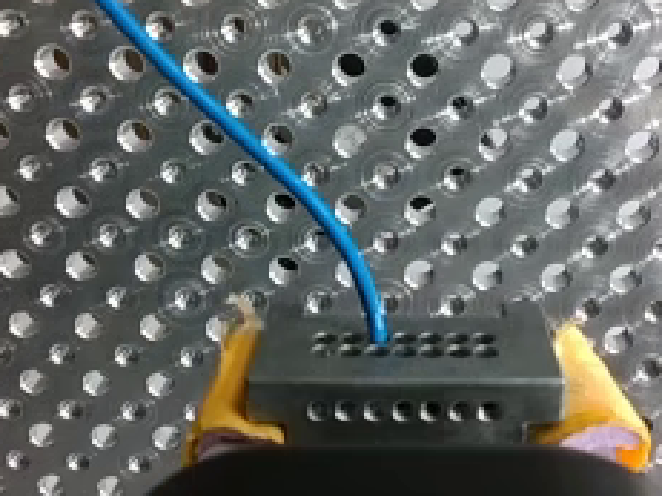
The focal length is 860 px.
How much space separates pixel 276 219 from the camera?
0.251 meters

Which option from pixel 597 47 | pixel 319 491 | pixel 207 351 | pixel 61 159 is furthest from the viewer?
pixel 207 351

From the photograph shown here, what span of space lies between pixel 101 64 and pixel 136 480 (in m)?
0.137

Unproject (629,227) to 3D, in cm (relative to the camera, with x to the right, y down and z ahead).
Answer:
(8.5, -0.6, 24.2)

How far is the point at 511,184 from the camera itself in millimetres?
240

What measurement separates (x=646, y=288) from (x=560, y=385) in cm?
14.9

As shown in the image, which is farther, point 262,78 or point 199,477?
point 262,78

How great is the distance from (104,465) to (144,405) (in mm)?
28

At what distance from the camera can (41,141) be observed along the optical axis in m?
0.249

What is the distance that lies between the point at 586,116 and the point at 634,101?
13 mm

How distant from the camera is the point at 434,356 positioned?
0.119 meters

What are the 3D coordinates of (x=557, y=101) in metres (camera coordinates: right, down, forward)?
(0.061, -0.040, 0.229)

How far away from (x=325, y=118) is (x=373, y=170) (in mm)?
20

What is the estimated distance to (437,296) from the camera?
25.5 cm

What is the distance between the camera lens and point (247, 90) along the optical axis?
0.777 feet

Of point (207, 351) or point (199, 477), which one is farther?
point (207, 351)

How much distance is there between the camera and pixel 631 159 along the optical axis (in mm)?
233

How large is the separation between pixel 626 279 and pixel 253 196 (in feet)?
0.366

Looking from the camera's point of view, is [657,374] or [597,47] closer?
[597,47]

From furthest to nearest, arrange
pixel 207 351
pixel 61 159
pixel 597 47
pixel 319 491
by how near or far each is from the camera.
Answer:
1. pixel 207 351
2. pixel 61 159
3. pixel 597 47
4. pixel 319 491

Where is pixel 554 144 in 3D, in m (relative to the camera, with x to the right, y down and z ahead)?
(0.062, -0.029, 0.236)

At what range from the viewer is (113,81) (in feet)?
0.787

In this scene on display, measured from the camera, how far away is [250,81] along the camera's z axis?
9.28 inches
